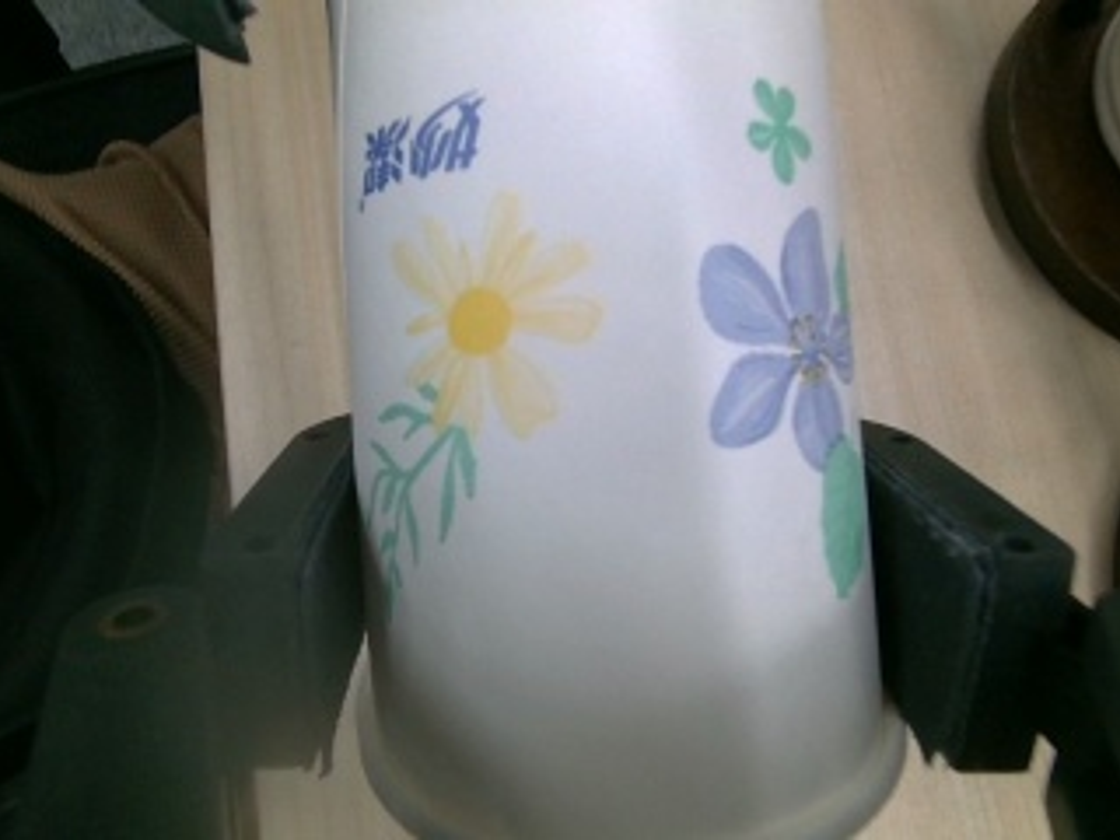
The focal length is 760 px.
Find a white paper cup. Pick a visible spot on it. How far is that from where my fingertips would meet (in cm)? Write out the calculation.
Where the fingertips would meet: at (590, 463), depth ≈ 11.2 cm
White paper cup: at (628, 691), depth ≈ 5.5 cm
Ahead = object depth - fingertip depth = 5.5 - 11.2 = -5.7 cm
Right of the fingertips ≈ -0.2 cm
Down from the fingertips ≈ 1.3 cm
Straight-line distance = √(ahead² + right² + down²) = √((-5.7)² + (-0.2)² + 1.3²) = 5.8 cm
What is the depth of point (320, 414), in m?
0.173
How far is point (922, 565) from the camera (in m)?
0.066
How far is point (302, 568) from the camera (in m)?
0.061
